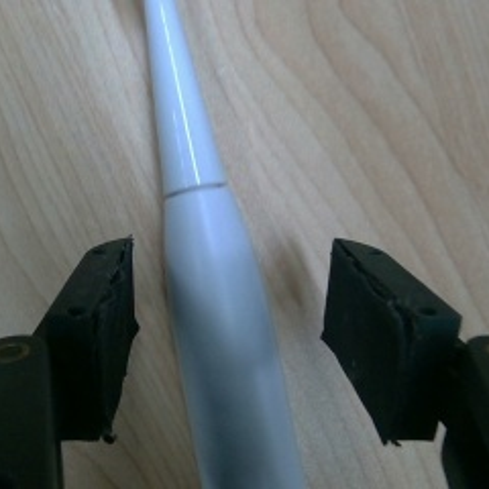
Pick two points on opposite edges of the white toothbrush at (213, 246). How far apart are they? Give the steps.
Actual size: about 2.3 cm
Endpoints: (164, 256), (250, 239)
Size in the image = sqrt((250 - 164)^2 + (256 - 239)^2) = 88 px
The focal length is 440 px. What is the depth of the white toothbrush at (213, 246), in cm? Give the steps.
Distance from the camera = focal length * actual size / size in the image = 440 * 2.3 / 88 = 11.5 cm
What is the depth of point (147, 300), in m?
0.120
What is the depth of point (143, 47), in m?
0.121
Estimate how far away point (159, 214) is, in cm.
12.1
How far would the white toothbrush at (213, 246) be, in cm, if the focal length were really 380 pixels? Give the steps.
Distance from the camera = focal length * actual size / size in the image = 380 * 2.3 / 88 = 9.9 cm
